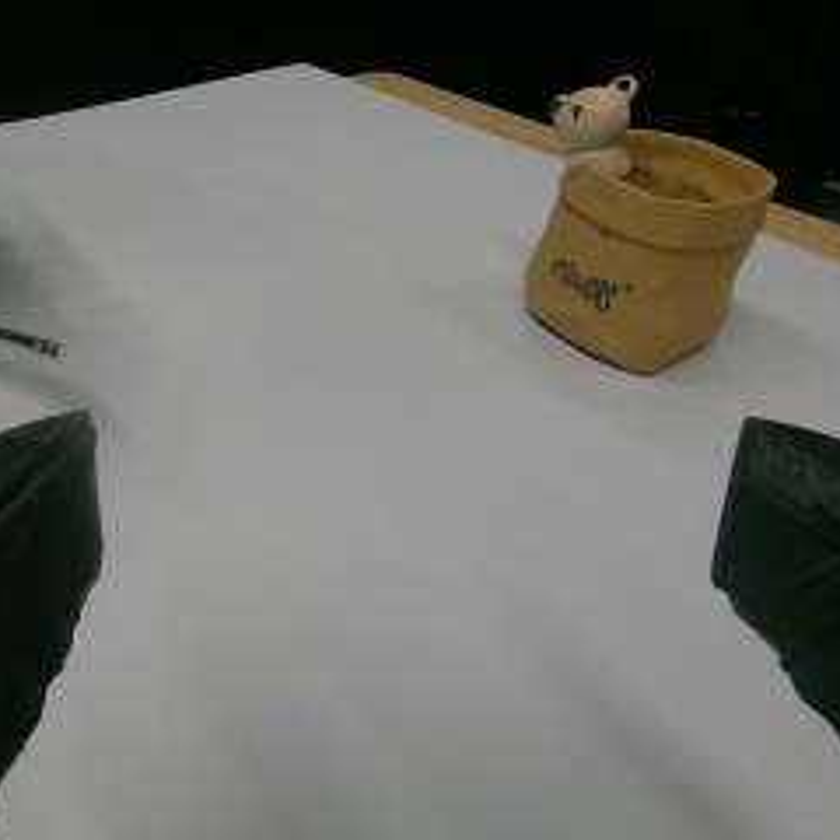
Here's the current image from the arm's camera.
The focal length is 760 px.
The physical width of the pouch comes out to 0.075 metres.
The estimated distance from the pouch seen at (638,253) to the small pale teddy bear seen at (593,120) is 0.053 metres.
